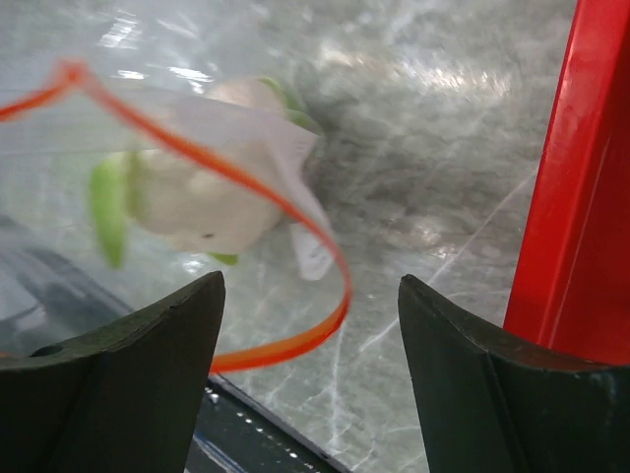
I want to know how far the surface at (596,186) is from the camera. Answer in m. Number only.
0.179
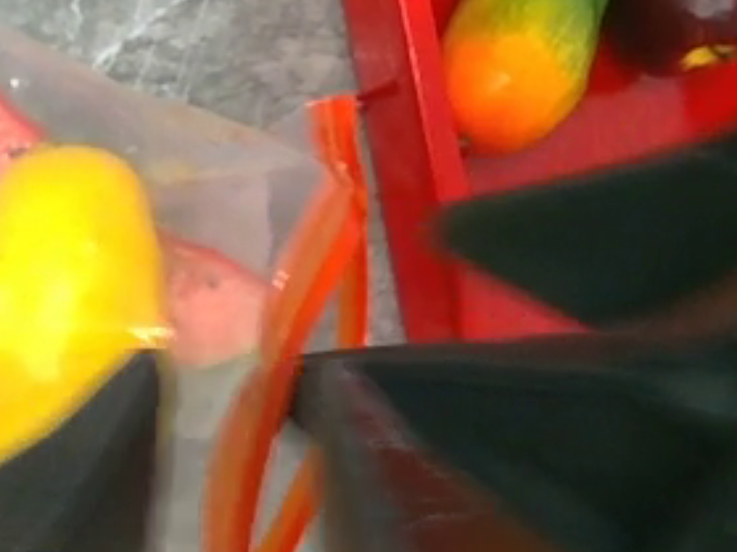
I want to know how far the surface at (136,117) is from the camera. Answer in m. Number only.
0.404
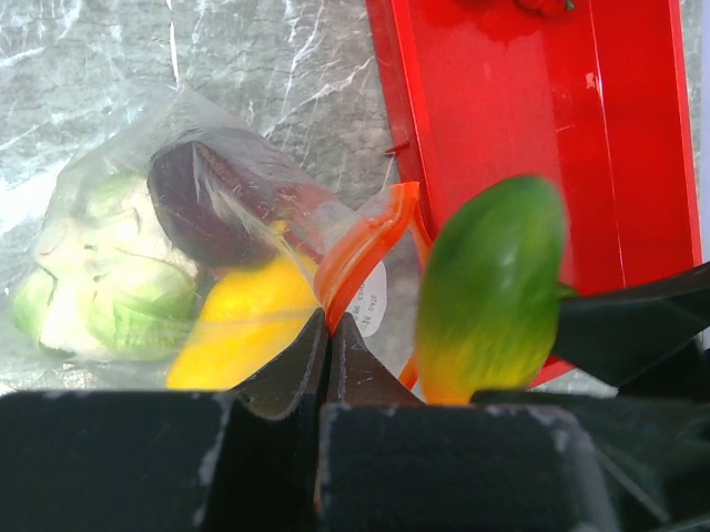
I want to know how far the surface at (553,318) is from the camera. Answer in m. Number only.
0.174
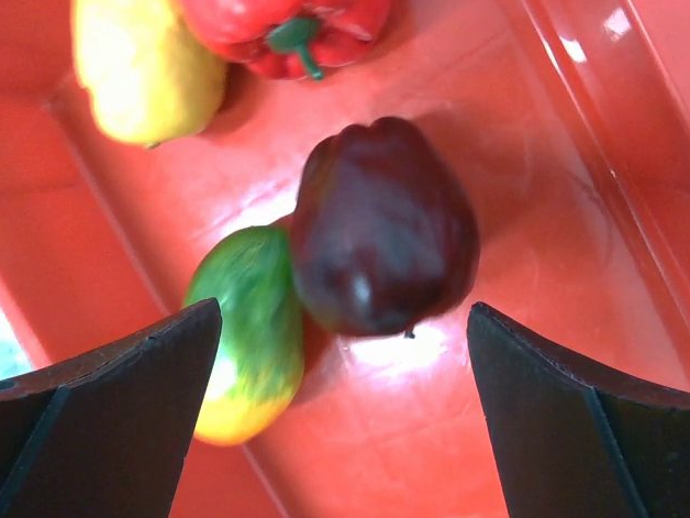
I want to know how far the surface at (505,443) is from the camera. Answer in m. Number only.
0.109
